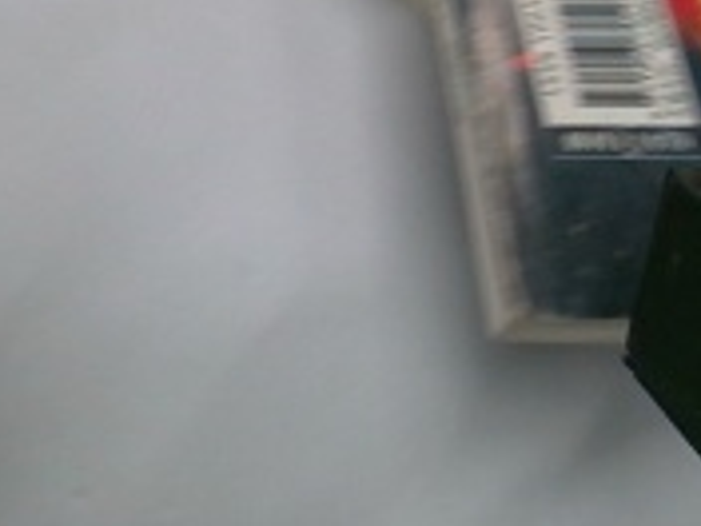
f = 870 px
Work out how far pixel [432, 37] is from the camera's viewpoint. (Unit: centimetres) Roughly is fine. roughly 15 centimetres
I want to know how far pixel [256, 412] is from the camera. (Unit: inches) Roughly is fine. roughly 5 inches
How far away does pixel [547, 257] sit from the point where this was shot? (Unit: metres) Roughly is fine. roughly 0.11 metres
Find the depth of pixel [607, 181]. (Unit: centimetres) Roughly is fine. roughly 12 centimetres
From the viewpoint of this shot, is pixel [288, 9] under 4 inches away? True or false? false
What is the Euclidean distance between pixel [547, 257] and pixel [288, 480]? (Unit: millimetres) roughly 44 millimetres
